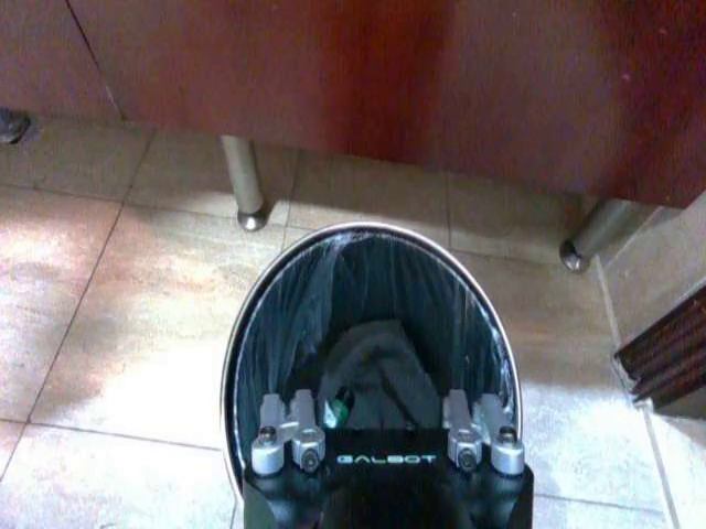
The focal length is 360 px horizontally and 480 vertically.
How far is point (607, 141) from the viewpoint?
0.443 meters

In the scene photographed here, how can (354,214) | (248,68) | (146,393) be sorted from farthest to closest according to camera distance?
(354,214), (146,393), (248,68)

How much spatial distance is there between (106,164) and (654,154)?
912 mm

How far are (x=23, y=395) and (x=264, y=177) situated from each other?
0.453m

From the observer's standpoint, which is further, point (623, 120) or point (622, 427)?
point (622, 427)

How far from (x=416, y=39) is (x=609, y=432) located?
53.0 centimetres

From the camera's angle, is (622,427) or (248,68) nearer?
(248,68)

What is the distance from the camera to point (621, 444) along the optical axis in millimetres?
553

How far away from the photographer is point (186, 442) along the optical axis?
0.517 metres

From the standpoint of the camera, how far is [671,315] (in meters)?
0.508

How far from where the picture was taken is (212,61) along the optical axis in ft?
1.378

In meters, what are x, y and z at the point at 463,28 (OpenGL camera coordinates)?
(0.112, 0.193, -0.371)

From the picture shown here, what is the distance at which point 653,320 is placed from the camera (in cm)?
55.5

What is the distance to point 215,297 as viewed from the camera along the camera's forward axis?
2.009ft

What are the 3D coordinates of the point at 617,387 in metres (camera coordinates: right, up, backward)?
(0.432, -0.139, -0.591)

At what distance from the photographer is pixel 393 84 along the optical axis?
41.9 cm

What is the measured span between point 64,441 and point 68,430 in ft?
0.037

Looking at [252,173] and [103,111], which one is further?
[252,173]

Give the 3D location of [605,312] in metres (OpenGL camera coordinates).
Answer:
(0.454, -0.051, -0.651)

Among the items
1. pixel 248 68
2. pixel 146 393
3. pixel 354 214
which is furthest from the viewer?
pixel 354 214

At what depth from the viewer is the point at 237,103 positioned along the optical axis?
455 millimetres

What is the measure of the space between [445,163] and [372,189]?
0.254 meters

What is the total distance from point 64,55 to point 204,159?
0.302m
